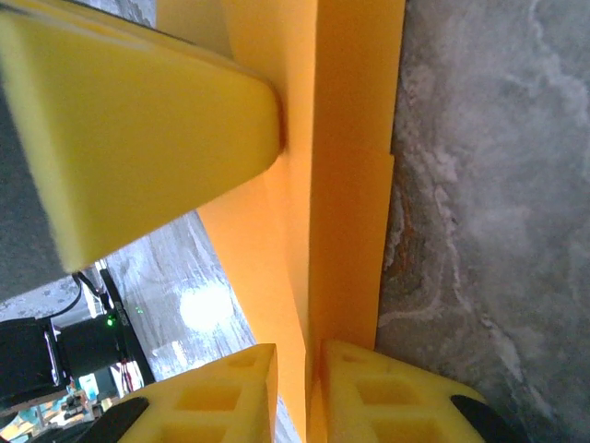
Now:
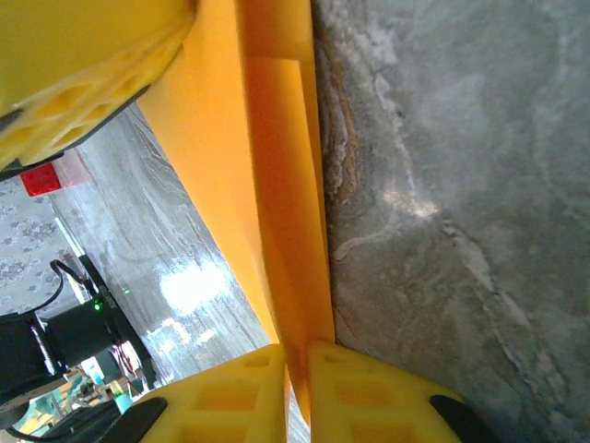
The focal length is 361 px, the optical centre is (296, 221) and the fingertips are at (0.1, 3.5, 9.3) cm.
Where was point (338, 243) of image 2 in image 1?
[380, 312]
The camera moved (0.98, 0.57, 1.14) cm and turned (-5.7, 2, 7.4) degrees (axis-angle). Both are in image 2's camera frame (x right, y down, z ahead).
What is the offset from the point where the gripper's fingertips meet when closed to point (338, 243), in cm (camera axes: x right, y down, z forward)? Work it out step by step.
Match in image 1: (380, 312)
Lens distortion: small
Without the rotation = (380, 312) rotated by (5.7, -2, -7.4) degrees = (374, 264)
Parallax in x = 374 - 338 = 36 px
Pixels from centre = 374 - 296 = 78 px
Depth = (focal length * move right - pixels from centre * move ahead) / parallax = (361 * 0.98 - 78 * 1.14) / 36 = (353.78 - 88.92) / 36 = 264.86 / 36 = 7.4 cm
Right of the camera = (x - centre x) * depth / focal length = (338 - 296) * 7.4 / 361 = 0.9 cm
Down from the camera = (y - centre y) * depth / focal length = (243 - 221) * 7.4 / 361 = 0.5 cm
Offset = (right, down, depth) - fingertips = (0.9, 0.5, 7.4) - (0.1, 3.5, 9.3) = (0.8, -3.0, -1.9) cm
Would closing now pinch that exact spot? no
